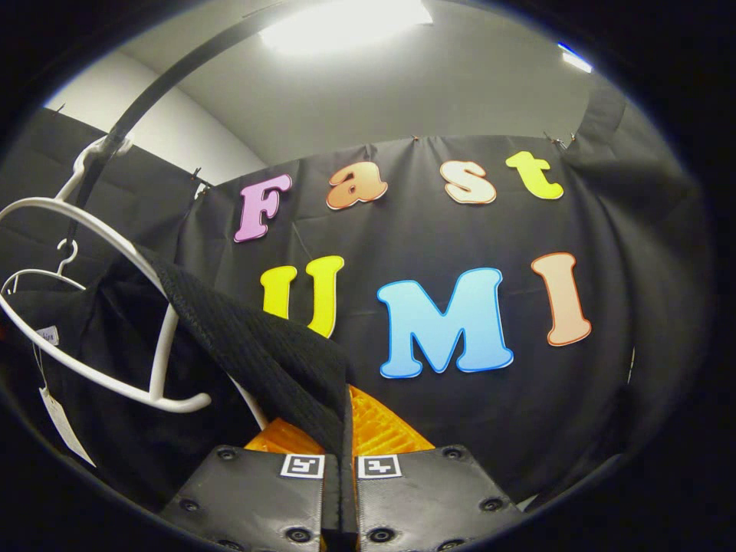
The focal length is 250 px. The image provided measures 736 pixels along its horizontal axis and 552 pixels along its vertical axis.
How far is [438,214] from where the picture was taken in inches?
26.82

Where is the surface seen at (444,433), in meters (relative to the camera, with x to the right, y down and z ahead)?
(0.206, 0.436, 0.479)

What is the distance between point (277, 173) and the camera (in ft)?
2.93

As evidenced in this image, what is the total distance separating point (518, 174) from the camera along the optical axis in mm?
667

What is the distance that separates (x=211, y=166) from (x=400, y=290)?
2247 mm

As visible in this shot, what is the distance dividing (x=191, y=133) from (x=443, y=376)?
268.8cm

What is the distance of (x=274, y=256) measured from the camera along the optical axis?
29.68 inches

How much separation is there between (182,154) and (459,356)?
2.52m

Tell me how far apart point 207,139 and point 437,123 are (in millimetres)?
2126

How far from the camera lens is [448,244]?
643 mm

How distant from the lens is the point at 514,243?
0.60m

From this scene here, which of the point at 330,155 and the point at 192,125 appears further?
the point at 192,125

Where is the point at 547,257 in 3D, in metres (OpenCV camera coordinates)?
(0.506, -0.063, 0.556)

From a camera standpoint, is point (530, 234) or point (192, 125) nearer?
point (530, 234)

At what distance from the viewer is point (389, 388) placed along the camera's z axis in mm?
552

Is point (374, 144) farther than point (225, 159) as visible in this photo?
No

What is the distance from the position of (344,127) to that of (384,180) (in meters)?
1.65

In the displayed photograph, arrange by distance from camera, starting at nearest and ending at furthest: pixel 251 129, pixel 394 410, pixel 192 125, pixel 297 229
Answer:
pixel 394 410
pixel 297 229
pixel 192 125
pixel 251 129

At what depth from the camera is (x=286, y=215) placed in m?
0.81

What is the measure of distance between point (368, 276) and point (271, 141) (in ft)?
7.52

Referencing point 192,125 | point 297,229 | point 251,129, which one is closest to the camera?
point 297,229

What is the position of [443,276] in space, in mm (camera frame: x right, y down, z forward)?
(195, 0, 617)

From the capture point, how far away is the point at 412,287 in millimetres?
624
